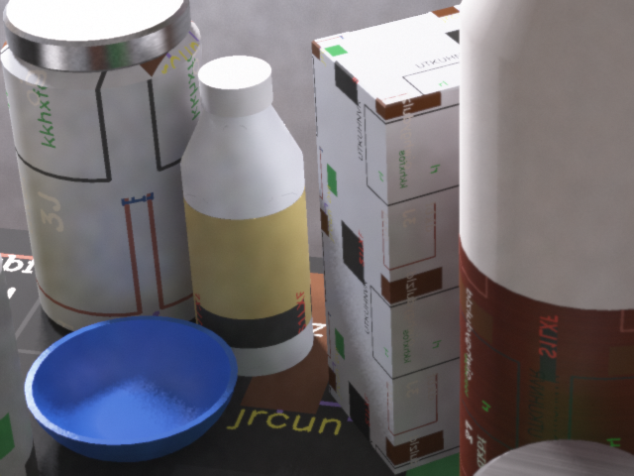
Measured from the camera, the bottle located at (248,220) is 70.3 cm away.
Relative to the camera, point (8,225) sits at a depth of 110.8 cm.
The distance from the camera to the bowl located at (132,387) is 73.7 cm.
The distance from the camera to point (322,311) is 78.6 cm.
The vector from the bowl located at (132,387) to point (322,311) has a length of 10.1 cm.
